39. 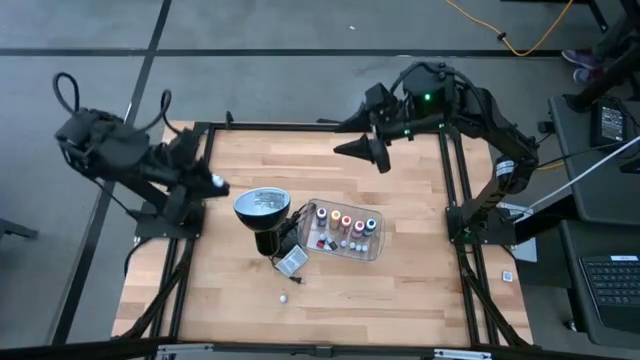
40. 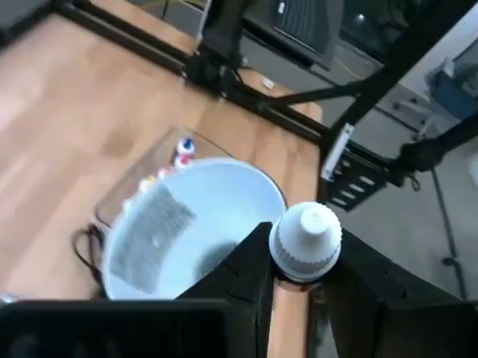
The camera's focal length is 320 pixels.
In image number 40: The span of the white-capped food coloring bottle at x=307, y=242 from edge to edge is 20 mm.
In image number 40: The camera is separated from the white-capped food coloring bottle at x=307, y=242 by 77 mm.
